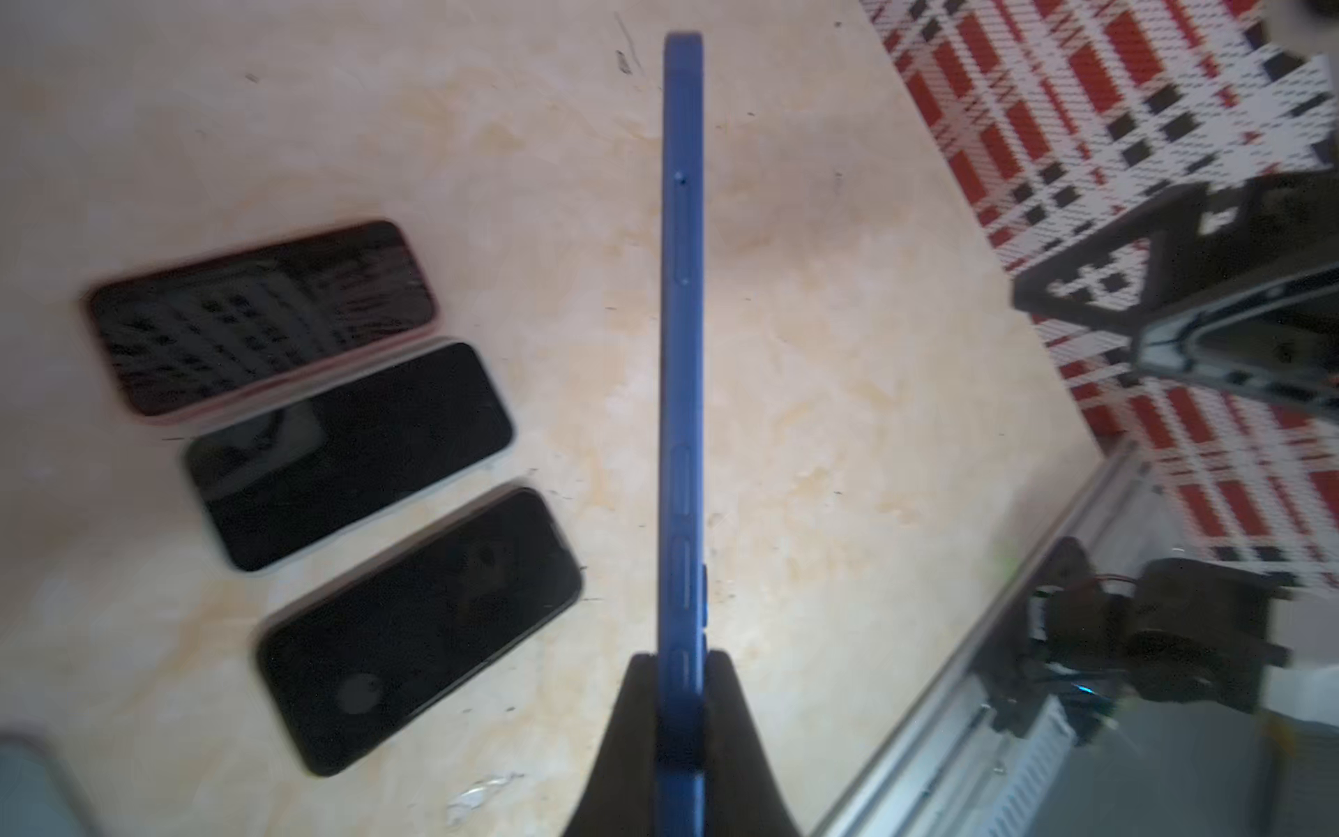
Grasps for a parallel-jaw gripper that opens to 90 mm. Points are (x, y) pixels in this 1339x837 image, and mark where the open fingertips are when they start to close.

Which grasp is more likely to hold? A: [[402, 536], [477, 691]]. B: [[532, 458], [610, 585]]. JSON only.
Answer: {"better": "A", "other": "slips"}

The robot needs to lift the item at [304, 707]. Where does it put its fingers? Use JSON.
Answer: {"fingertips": [[402, 536], [479, 688]]}

